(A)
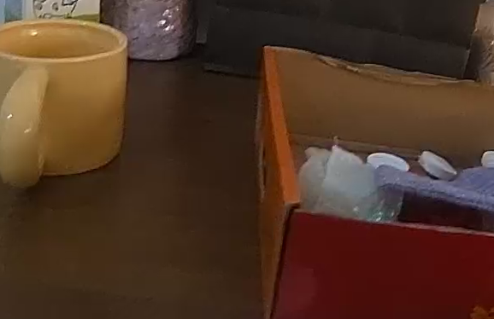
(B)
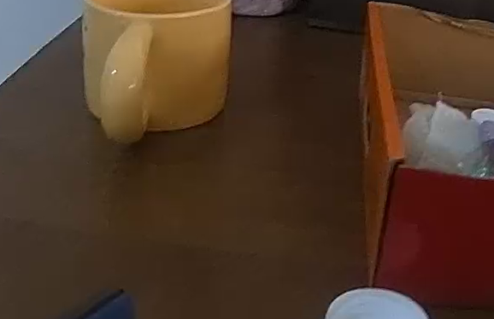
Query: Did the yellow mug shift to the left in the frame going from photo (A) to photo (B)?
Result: no
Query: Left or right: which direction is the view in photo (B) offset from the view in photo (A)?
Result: left
